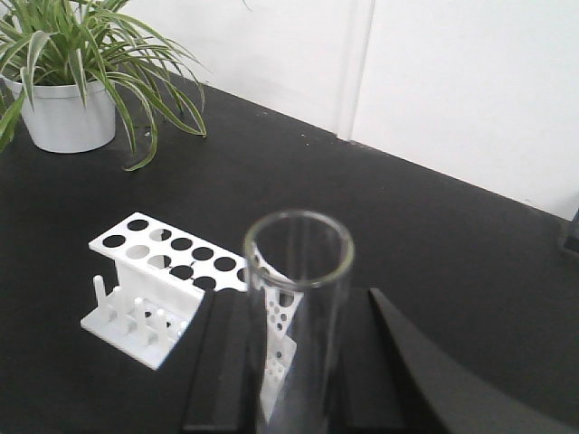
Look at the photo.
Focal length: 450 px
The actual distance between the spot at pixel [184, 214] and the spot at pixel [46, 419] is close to 33 cm.
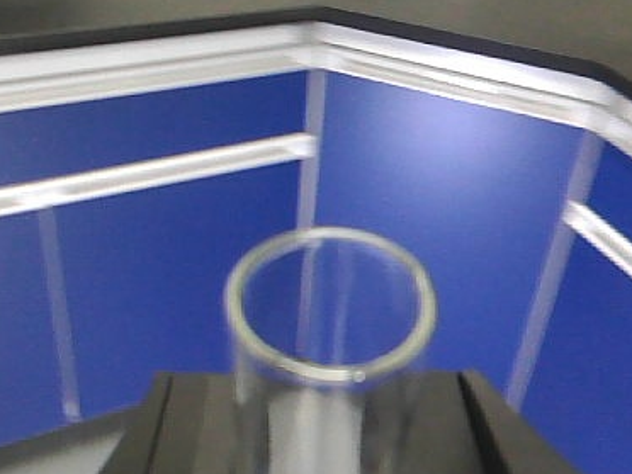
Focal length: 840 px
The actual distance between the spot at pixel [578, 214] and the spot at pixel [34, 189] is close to 72 cm.
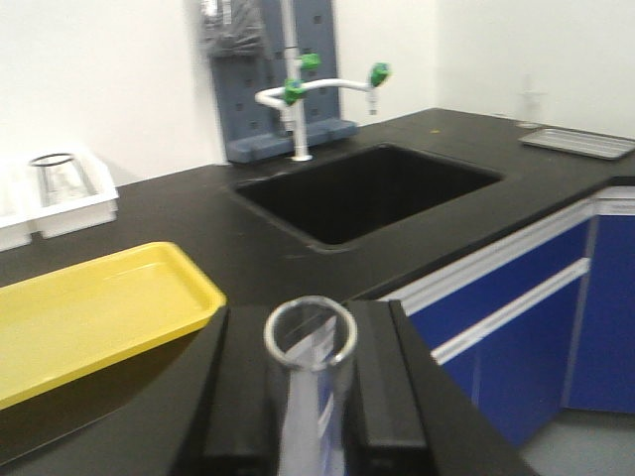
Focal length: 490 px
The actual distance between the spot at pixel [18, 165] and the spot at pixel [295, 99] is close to 61 cm.
